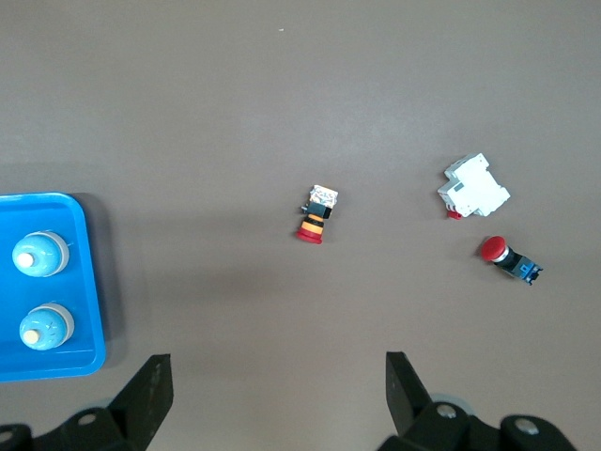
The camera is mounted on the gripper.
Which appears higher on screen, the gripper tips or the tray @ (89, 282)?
the tray @ (89, 282)
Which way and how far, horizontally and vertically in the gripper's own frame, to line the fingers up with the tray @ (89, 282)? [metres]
0.277 metres to the left and 0.054 metres down
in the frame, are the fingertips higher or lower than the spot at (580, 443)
higher
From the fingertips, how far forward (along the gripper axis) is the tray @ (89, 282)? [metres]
0.327 metres
